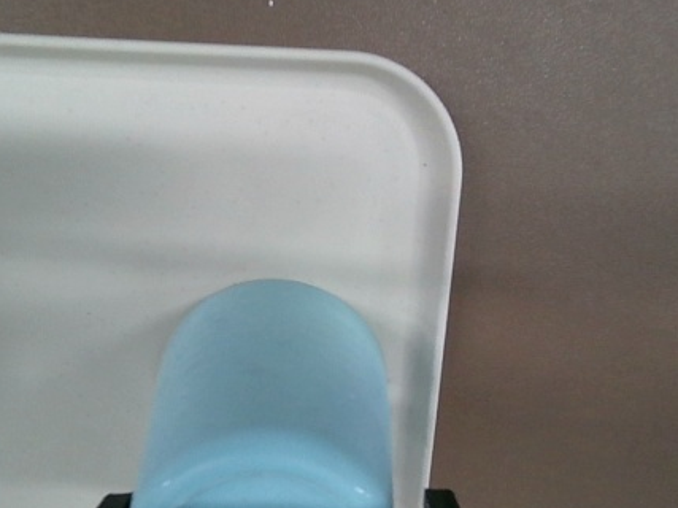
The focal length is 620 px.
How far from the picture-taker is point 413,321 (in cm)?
20.1

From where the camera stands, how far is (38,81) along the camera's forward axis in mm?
175

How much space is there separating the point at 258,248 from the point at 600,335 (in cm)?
12.0

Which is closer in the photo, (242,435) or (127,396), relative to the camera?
(242,435)

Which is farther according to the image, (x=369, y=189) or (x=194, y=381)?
(x=369, y=189)

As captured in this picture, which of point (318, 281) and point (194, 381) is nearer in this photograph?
point (194, 381)

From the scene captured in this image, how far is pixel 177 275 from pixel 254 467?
0.088m

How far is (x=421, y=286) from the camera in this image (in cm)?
19.8

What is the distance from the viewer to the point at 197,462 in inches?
4.68

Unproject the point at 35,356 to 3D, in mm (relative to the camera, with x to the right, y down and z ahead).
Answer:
(-98, 33, 193)

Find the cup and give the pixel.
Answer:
(270, 434)

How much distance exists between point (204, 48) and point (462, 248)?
0.099 metres

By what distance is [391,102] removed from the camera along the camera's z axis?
0.606 feet

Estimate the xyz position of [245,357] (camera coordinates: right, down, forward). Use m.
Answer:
(-0.023, 0.026, 0.149)

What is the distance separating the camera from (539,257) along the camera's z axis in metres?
0.202

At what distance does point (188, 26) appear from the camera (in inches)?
6.96

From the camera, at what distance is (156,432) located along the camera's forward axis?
14.3 cm

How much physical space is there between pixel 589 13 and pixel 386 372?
0.126 meters
